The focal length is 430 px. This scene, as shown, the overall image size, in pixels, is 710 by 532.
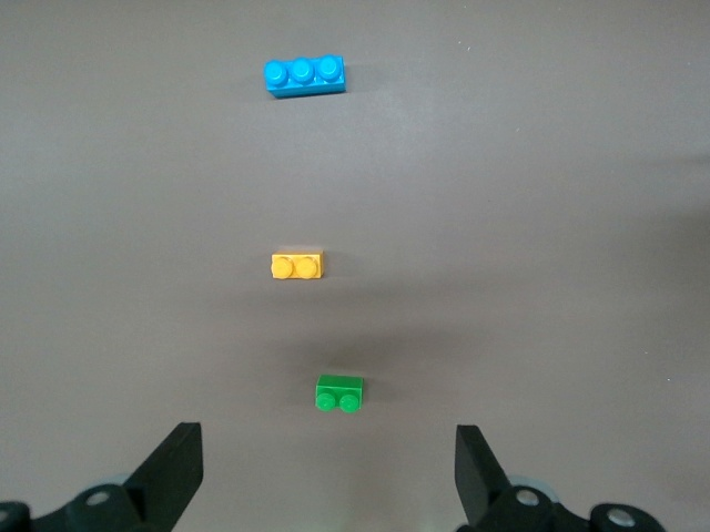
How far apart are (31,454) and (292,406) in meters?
0.419

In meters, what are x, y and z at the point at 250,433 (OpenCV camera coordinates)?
(-0.163, 0.245, 0.643)

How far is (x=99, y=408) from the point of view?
0.643 m

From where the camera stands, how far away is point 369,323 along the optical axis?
0.606 metres

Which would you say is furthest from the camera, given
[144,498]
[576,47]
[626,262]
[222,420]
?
[222,420]

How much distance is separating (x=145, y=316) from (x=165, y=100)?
11.77 inches

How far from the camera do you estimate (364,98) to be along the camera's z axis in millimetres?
550

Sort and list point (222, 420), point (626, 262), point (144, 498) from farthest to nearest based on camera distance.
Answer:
point (222, 420) → point (626, 262) → point (144, 498)

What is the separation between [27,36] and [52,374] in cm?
46.4

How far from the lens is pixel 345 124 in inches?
21.94

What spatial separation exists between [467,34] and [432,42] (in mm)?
45

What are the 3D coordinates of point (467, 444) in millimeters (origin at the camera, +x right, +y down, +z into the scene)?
(34, 54, 133)

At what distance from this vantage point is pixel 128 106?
561 mm

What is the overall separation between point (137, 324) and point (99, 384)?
11.5 centimetres

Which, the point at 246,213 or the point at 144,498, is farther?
the point at 246,213

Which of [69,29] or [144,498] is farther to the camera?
[69,29]

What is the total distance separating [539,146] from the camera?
555 mm

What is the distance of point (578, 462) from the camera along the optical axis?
636 mm

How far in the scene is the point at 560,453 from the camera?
0.634 m

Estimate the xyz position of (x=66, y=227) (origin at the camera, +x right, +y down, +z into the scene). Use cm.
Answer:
(-40.7, -6.0, 59.3)

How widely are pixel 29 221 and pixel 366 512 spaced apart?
2.137 feet

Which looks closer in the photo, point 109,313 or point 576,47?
point 576,47

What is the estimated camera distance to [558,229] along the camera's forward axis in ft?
1.882
